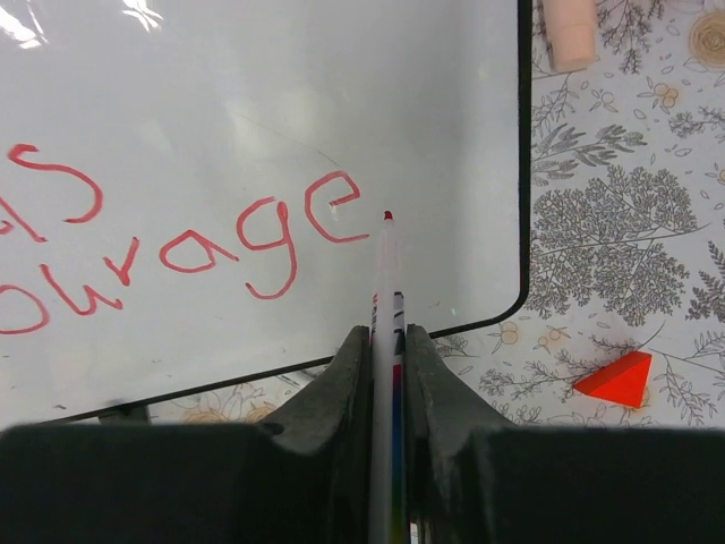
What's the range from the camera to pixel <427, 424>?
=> Roughly 3.1 inches.
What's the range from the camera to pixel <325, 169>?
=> Roughly 8.5 inches.
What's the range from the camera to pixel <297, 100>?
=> Roughly 7.6 inches.
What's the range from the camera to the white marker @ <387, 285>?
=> Roughly 6.1 inches.
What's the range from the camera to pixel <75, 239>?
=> Roughly 9.0 inches.
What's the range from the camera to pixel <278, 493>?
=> Roughly 1.8 inches.
